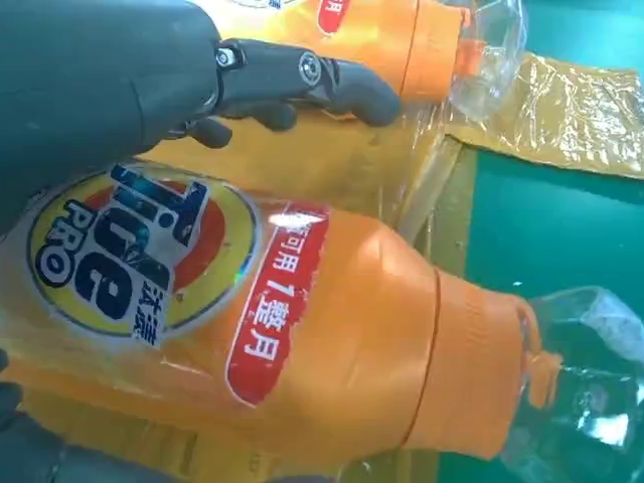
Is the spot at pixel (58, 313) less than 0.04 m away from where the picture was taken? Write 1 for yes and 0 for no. 0
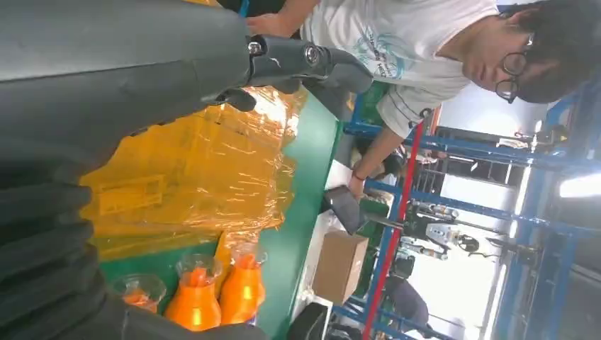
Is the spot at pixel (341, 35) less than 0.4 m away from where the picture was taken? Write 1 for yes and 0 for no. 0
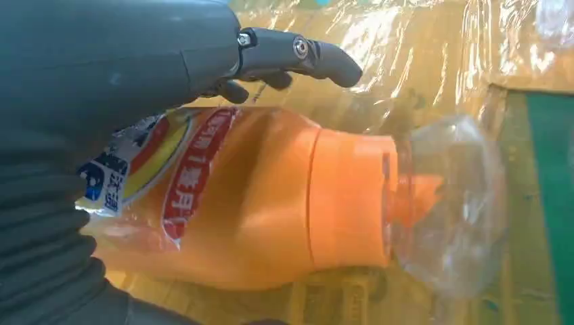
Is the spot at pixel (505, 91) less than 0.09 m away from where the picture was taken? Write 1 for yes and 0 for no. 0
